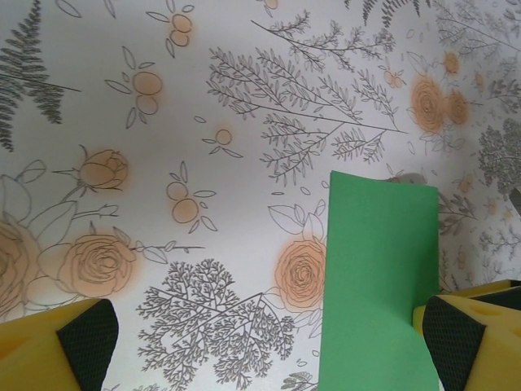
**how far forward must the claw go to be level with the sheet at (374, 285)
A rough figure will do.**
0.09m

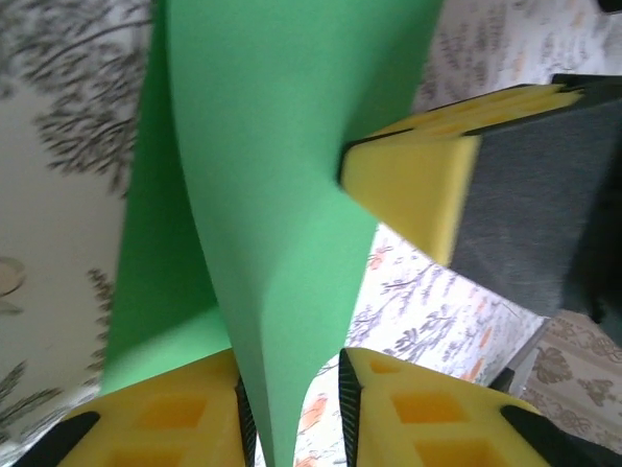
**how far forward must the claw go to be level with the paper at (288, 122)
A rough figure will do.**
0.03m

